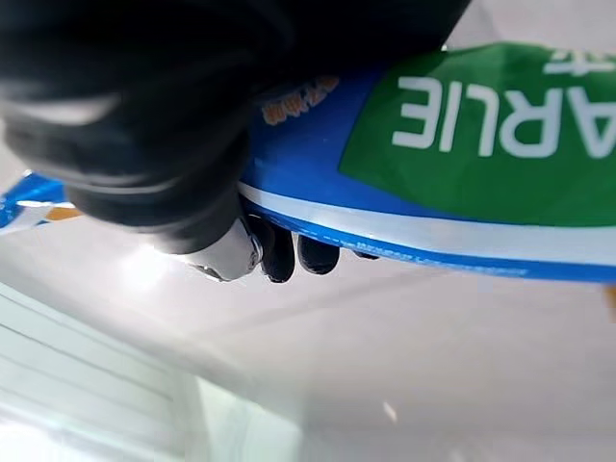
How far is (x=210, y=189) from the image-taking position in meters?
0.074

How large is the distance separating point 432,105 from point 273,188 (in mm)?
45

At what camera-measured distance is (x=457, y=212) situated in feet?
0.220

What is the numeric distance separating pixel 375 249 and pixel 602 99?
57 mm

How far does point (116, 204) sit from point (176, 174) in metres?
0.018

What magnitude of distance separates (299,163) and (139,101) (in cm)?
4.3

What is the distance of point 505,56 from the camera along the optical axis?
0.074 m

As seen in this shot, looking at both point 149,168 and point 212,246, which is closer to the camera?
point 149,168

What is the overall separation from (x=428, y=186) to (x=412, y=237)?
0.043ft

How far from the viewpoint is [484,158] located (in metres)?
0.064

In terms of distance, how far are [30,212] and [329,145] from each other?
16.4cm

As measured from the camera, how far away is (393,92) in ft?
0.258

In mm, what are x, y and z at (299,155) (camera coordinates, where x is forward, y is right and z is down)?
(83, 2, -25)

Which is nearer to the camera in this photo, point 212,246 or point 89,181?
point 89,181

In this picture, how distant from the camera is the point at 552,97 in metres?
0.065

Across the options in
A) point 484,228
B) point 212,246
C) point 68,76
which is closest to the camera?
point 68,76

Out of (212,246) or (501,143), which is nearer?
(501,143)

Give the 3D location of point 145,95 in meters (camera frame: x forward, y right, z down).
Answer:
(0.051, -0.024, -0.025)

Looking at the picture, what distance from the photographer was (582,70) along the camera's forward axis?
66 millimetres

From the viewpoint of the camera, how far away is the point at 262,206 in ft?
0.304

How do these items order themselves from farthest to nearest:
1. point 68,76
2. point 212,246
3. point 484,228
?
point 212,246 → point 484,228 → point 68,76

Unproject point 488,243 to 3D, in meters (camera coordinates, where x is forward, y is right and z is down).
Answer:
(0.071, 0.046, 0.000)

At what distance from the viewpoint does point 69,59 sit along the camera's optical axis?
0.046 meters
